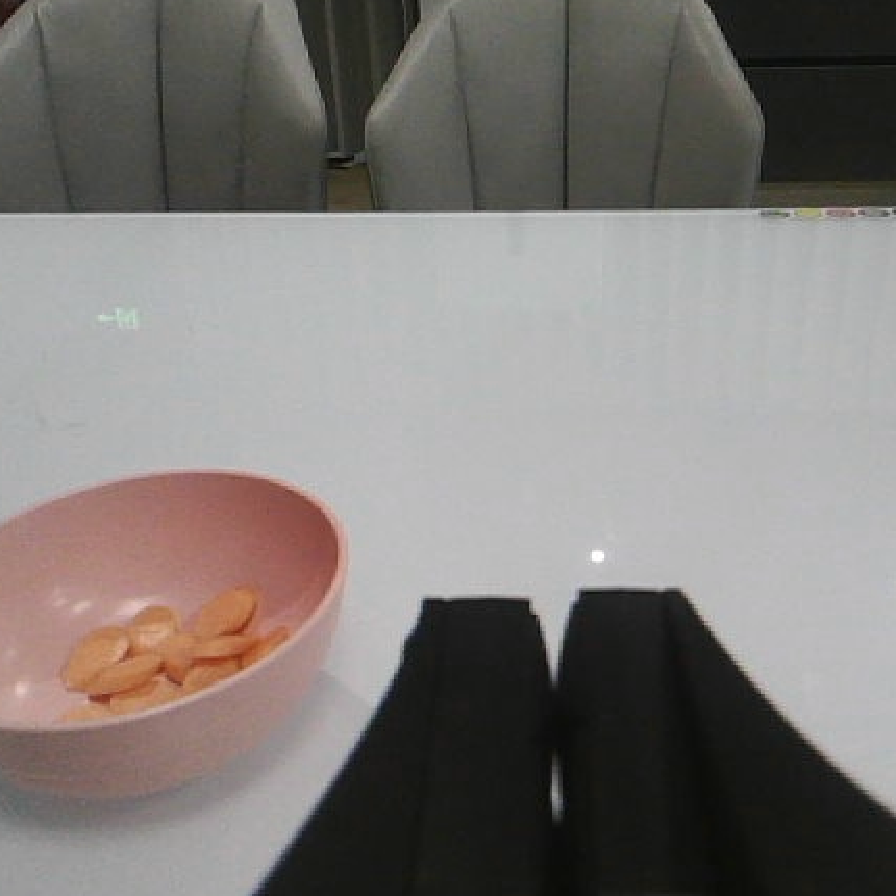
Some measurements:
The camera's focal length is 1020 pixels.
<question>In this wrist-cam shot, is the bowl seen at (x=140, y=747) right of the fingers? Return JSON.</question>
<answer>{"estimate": false}</answer>
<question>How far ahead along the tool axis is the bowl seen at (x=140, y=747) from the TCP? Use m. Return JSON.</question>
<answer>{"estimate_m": 0.120}</answer>
